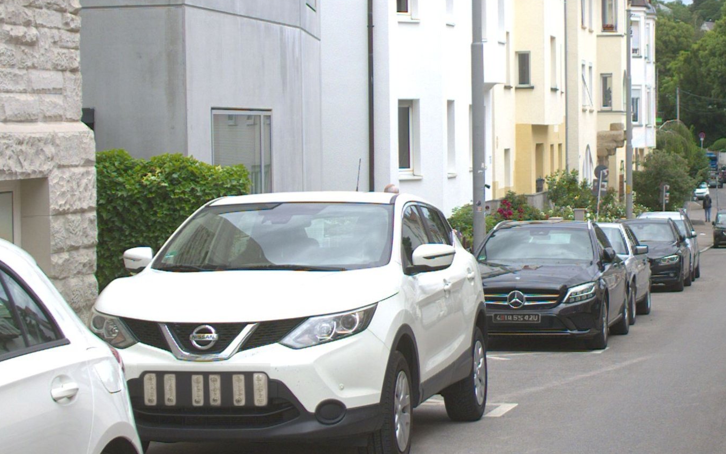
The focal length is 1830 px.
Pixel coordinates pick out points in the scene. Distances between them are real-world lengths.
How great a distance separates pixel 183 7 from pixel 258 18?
248 centimetres

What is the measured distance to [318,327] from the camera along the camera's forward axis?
963 cm

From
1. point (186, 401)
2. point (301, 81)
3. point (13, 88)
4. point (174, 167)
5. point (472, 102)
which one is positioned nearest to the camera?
point (186, 401)

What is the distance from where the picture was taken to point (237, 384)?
9509 millimetres

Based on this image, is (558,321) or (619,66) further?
(619,66)

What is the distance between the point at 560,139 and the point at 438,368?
4954 cm

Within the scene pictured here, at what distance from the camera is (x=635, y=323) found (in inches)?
893

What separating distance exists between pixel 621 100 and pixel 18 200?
2379 inches

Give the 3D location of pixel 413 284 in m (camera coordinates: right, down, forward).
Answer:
(0.29, 0.33, 10.64)

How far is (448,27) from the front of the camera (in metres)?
37.3

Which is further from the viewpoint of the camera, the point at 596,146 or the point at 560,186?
the point at 596,146

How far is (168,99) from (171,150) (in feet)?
2.07

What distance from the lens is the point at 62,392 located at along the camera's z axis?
18.8 feet

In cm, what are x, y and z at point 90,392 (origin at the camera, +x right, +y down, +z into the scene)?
(-88, 53, 593)

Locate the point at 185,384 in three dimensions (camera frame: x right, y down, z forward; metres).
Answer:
(-0.91, 0.80, 9.45)

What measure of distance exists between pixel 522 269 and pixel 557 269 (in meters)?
0.77

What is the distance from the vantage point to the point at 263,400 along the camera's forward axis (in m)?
9.49

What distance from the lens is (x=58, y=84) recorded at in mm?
15087

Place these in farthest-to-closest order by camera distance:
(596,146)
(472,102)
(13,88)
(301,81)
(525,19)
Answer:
(596,146) → (525,19) → (472,102) → (301,81) → (13,88)

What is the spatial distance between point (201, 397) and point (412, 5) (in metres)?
31.6

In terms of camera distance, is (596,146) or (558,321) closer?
(558,321)

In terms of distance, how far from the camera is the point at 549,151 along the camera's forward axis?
2318 inches

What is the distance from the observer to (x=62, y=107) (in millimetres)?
15162
